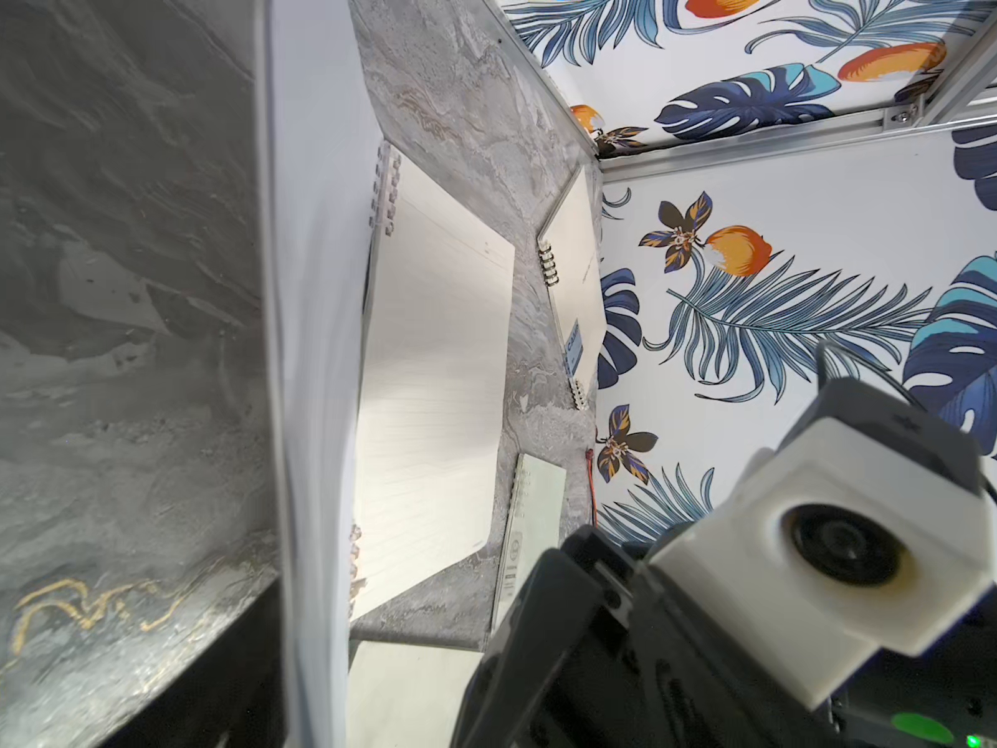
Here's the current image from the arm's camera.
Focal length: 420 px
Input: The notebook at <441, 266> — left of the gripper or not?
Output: Yes.
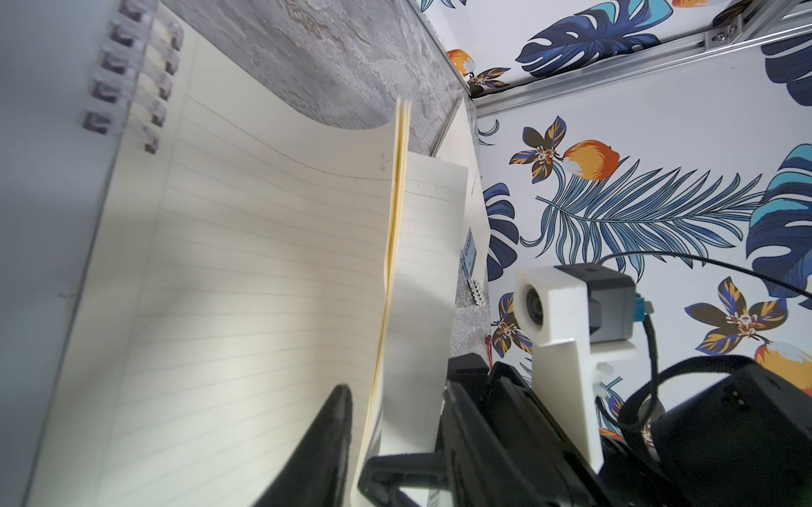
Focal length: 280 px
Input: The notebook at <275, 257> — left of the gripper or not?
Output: Yes.
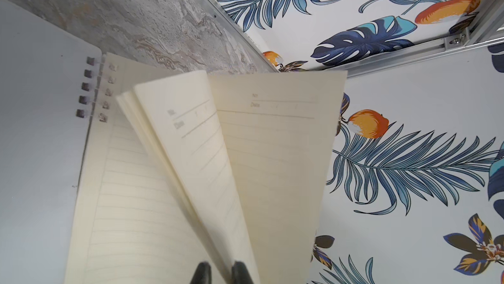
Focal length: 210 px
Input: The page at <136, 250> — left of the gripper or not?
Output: Yes.
